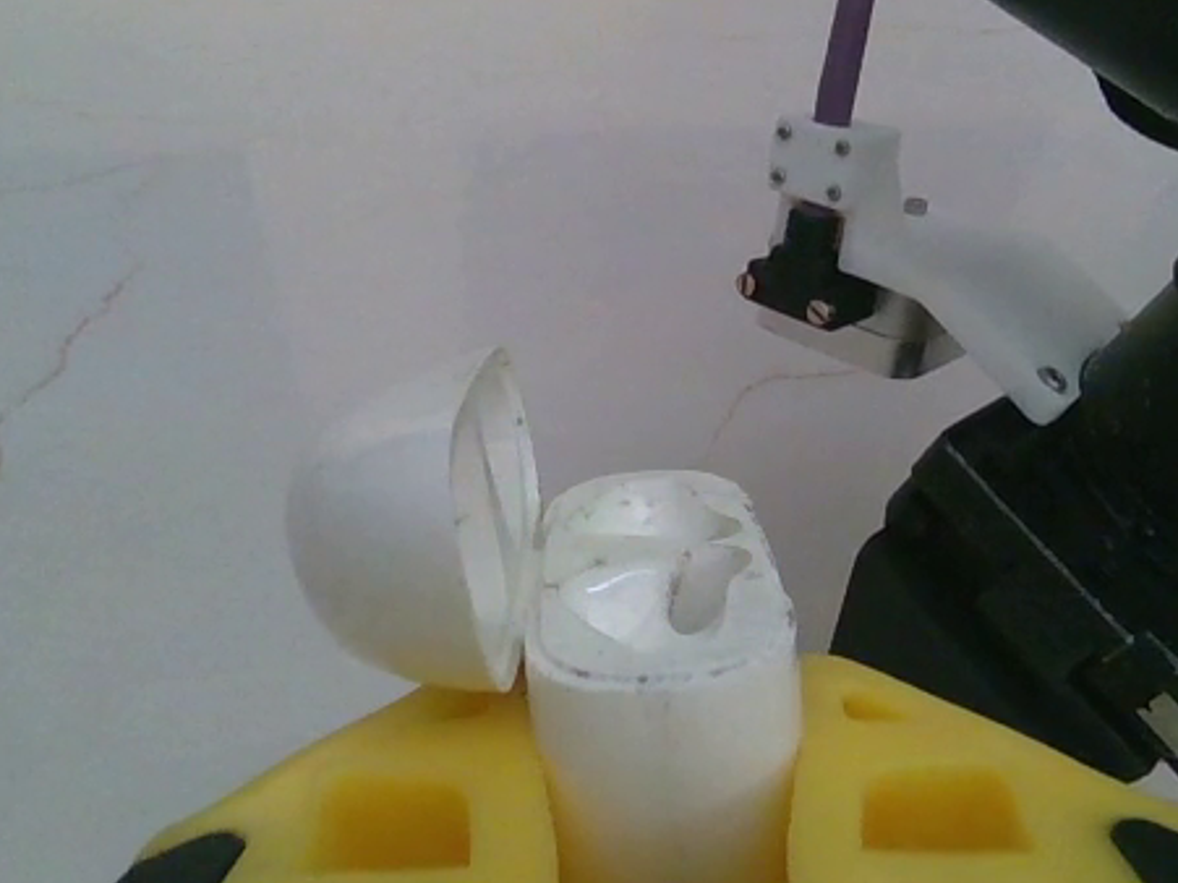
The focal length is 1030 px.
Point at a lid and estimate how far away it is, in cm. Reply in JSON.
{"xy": [413, 495], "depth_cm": 6.9}
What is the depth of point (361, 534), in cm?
6.9
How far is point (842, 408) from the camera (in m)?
0.33
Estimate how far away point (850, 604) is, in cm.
20.0
